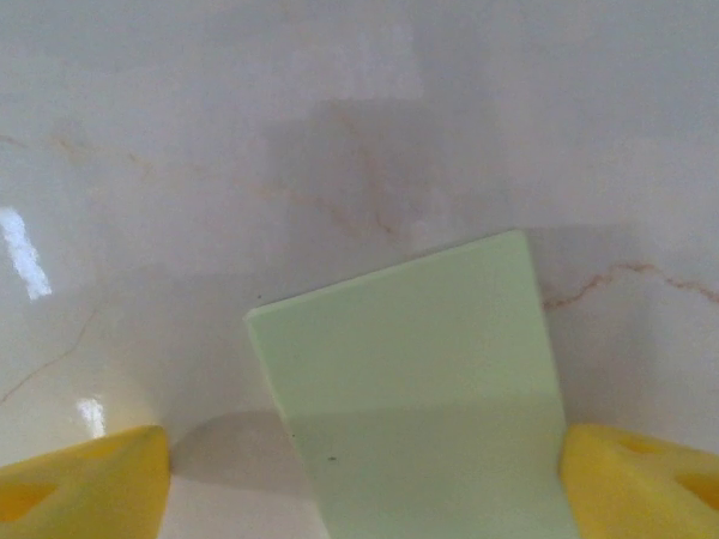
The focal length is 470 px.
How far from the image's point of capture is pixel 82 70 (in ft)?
0.254

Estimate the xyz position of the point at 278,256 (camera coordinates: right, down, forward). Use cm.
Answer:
(-1.5, -0.2, 8.5)

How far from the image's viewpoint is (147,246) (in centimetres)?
8.4

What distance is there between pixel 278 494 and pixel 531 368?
5.6 centimetres

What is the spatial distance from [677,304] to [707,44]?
4.6 cm

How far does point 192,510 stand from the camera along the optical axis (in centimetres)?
9.6

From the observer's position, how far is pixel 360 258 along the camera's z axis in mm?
85

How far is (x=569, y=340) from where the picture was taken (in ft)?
0.294

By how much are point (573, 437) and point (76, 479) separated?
0.277 feet

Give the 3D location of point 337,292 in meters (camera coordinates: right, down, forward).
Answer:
(-0.004, 0.004, 0.086)

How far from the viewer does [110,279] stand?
85 mm

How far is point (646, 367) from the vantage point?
0.091 m

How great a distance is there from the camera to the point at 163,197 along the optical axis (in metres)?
0.082

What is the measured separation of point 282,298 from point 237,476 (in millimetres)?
38

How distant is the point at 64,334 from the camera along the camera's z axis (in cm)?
8.7

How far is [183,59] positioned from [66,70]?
0.020 m

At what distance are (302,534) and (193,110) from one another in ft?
0.281

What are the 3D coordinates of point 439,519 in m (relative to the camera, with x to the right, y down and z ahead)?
(0.017, 0.052, 0.097)
